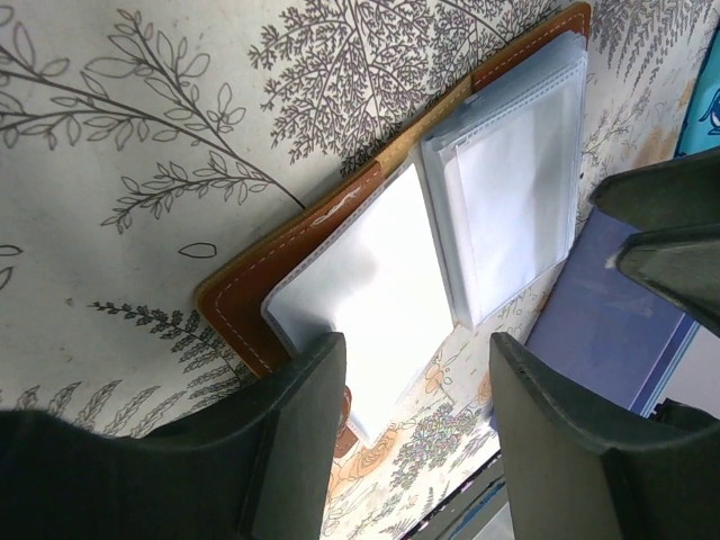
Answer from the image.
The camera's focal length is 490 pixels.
Seen from the wrist camera, the card holder @ column 235, row 287 is offset from the fingertips by 4.3 cm to the left.
Looking through the camera, the card holder @ column 235, row 287 is about 11.5 cm away.
